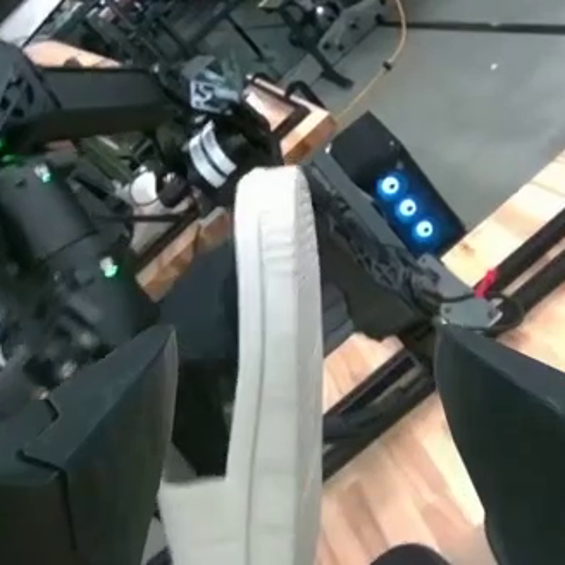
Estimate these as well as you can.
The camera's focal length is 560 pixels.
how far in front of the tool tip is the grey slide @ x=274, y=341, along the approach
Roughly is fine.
about 9 cm
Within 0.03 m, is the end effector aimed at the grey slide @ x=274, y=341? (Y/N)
N
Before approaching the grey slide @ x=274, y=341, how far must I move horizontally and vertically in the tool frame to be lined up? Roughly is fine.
left 1 cm / down 5 cm
